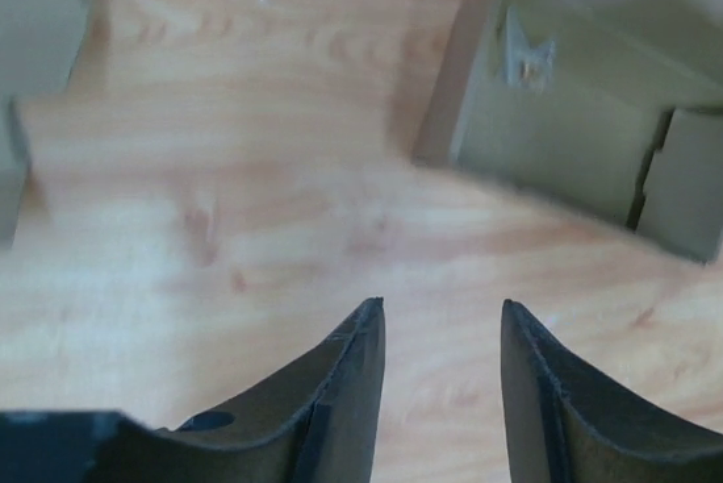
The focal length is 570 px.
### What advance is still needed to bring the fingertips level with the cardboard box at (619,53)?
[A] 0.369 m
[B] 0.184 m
[B] 0.184 m

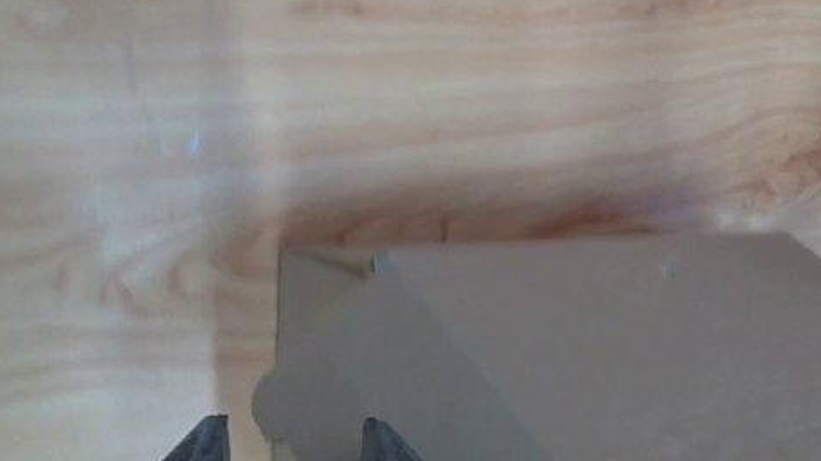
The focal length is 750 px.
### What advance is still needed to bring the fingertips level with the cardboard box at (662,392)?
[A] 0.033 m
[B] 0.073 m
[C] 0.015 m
[C] 0.015 m

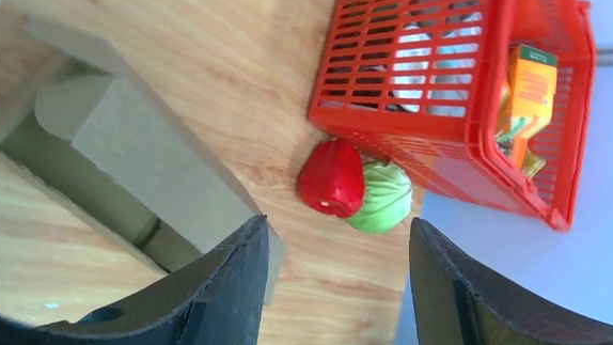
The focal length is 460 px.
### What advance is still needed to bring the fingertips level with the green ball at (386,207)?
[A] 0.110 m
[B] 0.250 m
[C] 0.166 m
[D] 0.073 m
[B] 0.250 m

